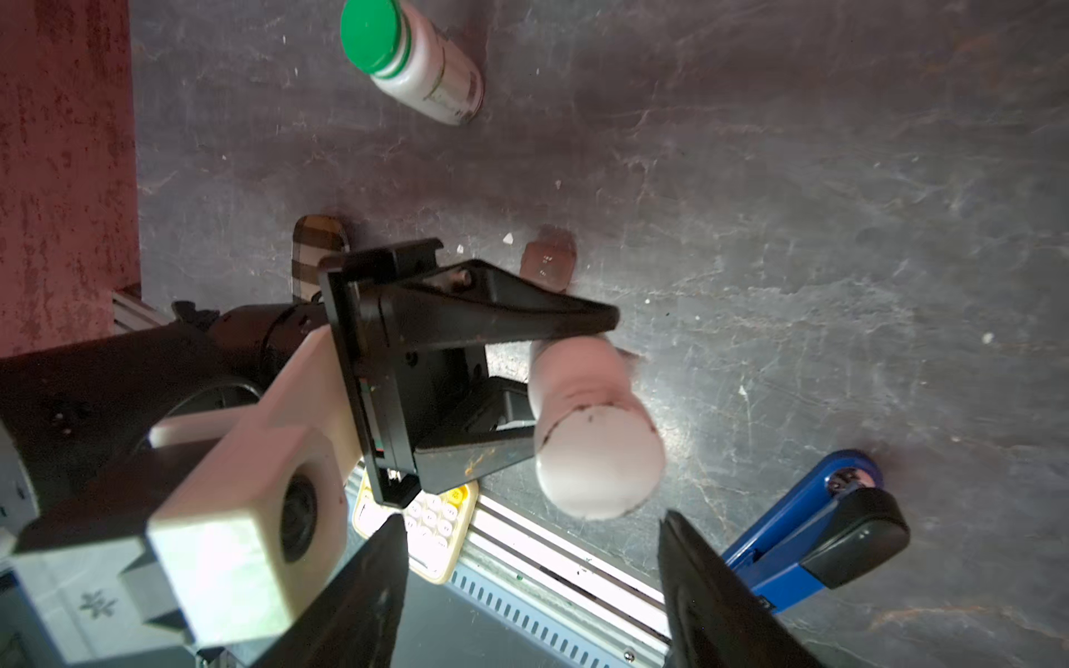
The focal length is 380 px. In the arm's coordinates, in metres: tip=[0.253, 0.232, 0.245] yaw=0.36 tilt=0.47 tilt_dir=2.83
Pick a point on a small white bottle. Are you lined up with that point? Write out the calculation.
Small white bottle: at (596, 451)
Spot straight below the gripper: (628, 339)
Error right in the picture ≈ 0.016 m (as if seen from straight overhead; perspective puts the point's pixel left of the landing spot)
Error up in the picture ≈ 0.023 m (as if seen from straight overhead; perspective puts the point's pixel below the landing spot)
Picture right, in the arm's axes = (cos(yaw), sin(yaw)) = (cos(0.36), sin(0.36)) = (0.936, 0.352)
Picture up, in the arm's axes = (-sin(yaw), cos(yaw)) = (-0.352, 0.936)
Move = error right × picture right + error up × picture up = 0.016 × (0.936, 0.352) + 0.023 × (-0.352, 0.936) = (0.007, 0.027) m
Target = tip + move = (0.253, 0.232) + (0.007, 0.027) = (0.260, 0.259) m
Length of the move = √(0.007² + 0.027²) = 0.028 m
Lined up (within 0.02 m)? 0.028 ≥ 0.02, so no
